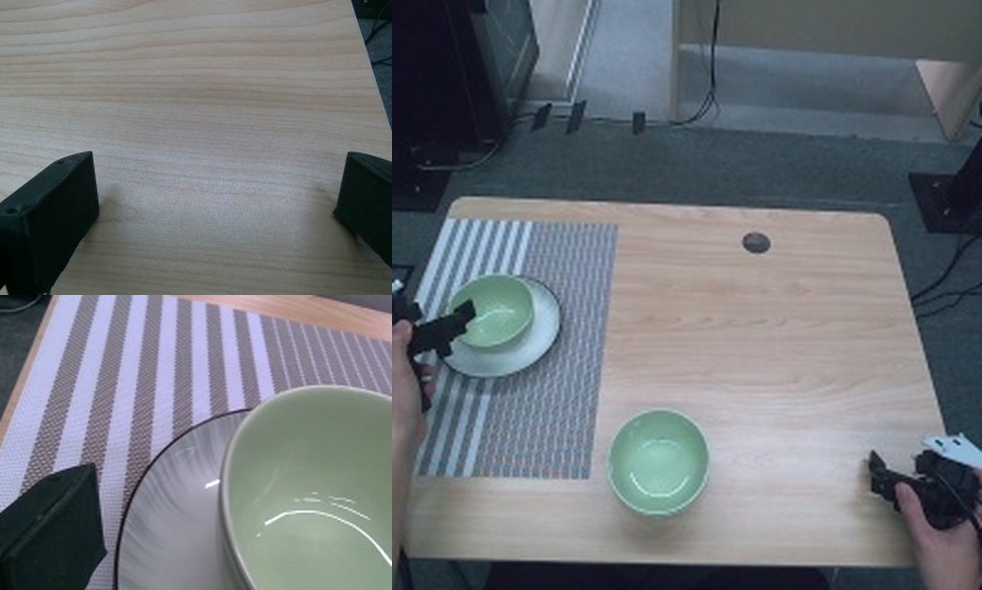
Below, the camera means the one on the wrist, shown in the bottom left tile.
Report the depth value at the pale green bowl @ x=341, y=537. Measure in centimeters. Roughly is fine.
19 centimeters
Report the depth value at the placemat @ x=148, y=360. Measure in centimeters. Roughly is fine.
26 centimeters
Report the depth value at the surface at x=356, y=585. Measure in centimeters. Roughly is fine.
18 centimeters
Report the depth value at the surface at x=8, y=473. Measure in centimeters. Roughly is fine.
19 centimeters
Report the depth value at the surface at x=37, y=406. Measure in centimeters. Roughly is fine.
22 centimeters
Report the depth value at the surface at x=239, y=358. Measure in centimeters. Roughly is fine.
28 centimeters
